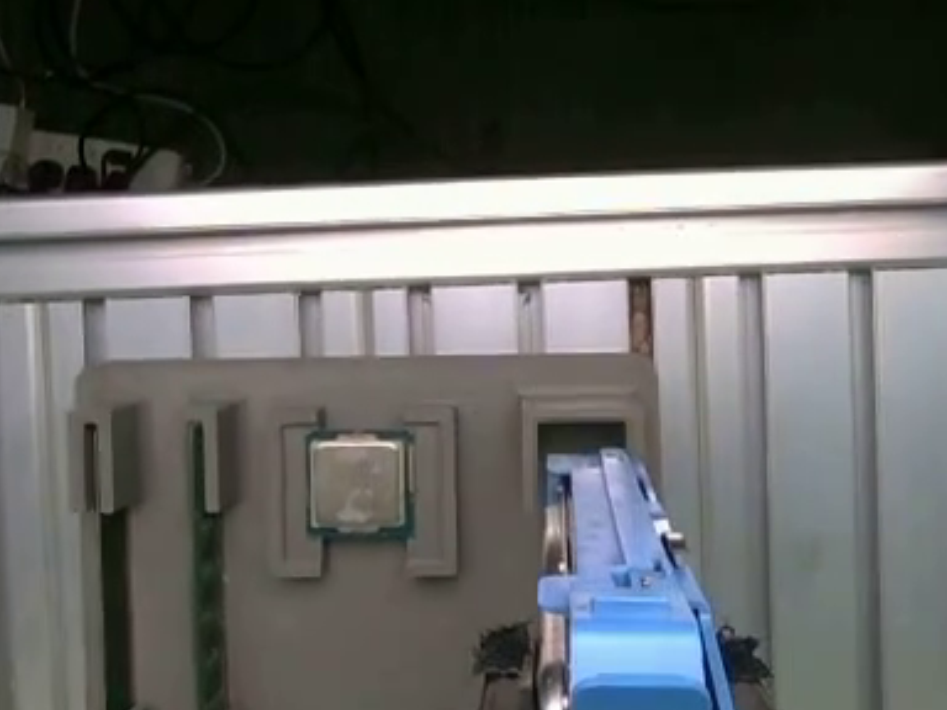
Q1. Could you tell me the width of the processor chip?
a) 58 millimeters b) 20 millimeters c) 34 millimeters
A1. c

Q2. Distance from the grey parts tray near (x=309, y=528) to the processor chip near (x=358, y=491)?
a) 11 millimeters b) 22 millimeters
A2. b

